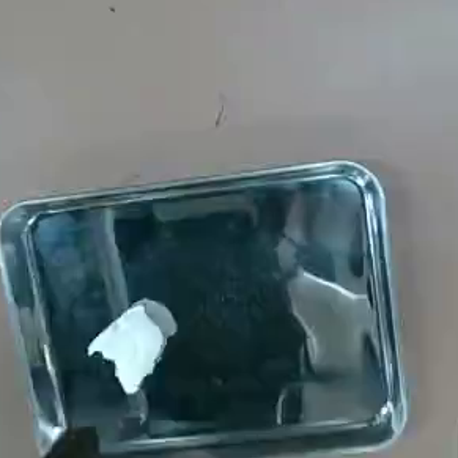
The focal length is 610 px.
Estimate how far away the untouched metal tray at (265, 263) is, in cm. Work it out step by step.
Physical size ≈ 26.7 cm
Edges: (17, 343), (393, 301)
Apparent size = sqrt((393 - 17)^2 + (343 - 301)^2) = 378 px
Depth = focal length * physical size / apparent size = 610 * 26.7 / 378 = 43.1 cm
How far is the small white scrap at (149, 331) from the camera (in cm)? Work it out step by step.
Physical size ≈ 5.6 cm
Edges: (115, 366), (169, 312)
Apparent size = sqrt((169 - 115)^2 + (366 - 312)^2) = 76 px
Depth = focal length * physical size / apparent size = 610 * 5.6 / 76 = 44.9 cm
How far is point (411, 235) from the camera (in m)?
0.41
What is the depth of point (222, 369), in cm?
42.8
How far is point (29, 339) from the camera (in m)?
0.43
